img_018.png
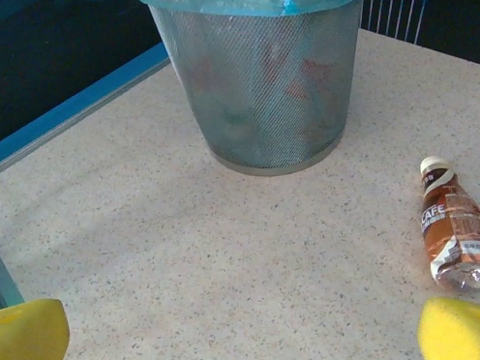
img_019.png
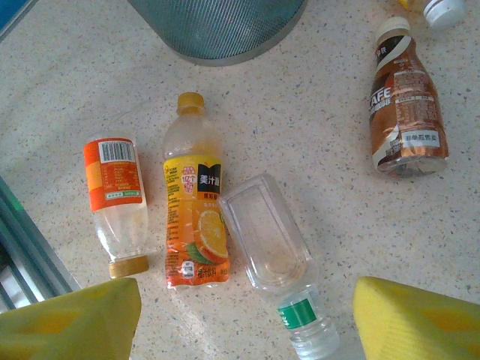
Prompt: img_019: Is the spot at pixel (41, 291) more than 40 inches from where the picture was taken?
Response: No.

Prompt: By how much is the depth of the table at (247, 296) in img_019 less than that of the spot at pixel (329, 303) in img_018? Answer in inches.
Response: 3.5

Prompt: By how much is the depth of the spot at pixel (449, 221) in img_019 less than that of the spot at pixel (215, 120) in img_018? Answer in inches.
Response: 7.2

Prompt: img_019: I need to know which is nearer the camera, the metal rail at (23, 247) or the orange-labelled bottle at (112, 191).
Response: orange-labelled bottle

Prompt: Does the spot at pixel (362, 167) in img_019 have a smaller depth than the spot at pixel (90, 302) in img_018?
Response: Yes.

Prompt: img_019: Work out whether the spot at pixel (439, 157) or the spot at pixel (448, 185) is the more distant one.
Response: spot at pixel (448, 185)

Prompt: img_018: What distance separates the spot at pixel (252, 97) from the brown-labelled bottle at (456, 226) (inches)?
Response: 9.4

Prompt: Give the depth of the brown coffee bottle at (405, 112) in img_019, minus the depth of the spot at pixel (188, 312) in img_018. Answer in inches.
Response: -6.3

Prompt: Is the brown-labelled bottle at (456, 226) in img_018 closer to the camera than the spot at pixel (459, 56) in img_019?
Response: No.

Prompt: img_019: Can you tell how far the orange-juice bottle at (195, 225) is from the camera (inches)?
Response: 10.7

